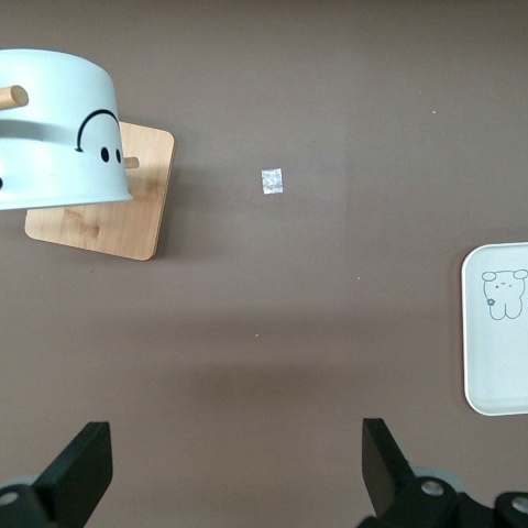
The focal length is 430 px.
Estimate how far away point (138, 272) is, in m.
0.533
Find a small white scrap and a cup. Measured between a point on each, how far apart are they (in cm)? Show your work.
Small white scrap: at (271, 175), depth: about 52.6 cm
Cup: at (48, 153), depth: about 24.1 cm
Offset in the image plane: about 13.9 cm
Depth offset = 52.6 - 24.1 = 28.5 cm
Total distance = sqrt(offset in the image plane^2 + depth offset^2) = sqrt(13.9^2 + 28.5^2) = 31.7 cm
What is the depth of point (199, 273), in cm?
53.4
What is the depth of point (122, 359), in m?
0.541
